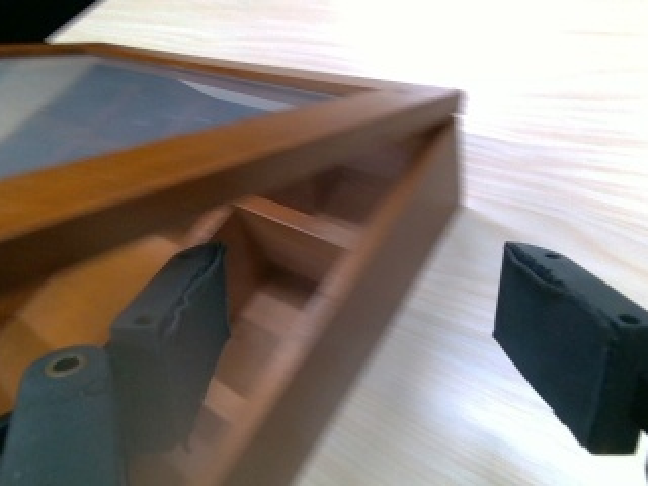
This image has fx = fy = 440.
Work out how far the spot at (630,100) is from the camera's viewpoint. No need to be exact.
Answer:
9 inches
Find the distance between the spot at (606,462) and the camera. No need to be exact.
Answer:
5 inches
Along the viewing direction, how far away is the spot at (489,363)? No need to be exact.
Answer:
6 inches
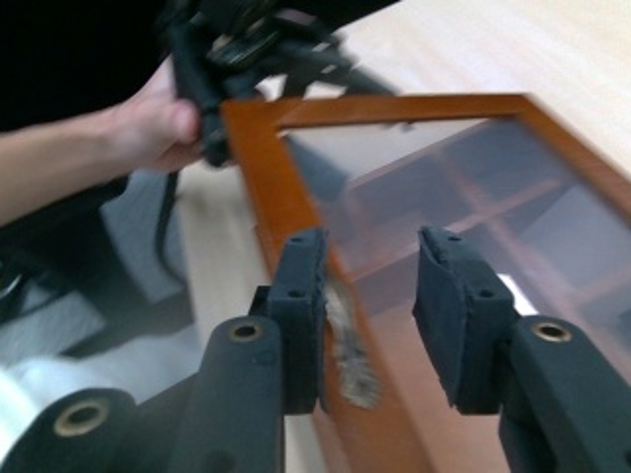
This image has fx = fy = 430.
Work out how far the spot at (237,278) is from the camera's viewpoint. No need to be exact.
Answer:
13 inches
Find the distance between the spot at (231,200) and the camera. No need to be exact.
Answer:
15 inches
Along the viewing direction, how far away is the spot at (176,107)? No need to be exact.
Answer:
10 inches
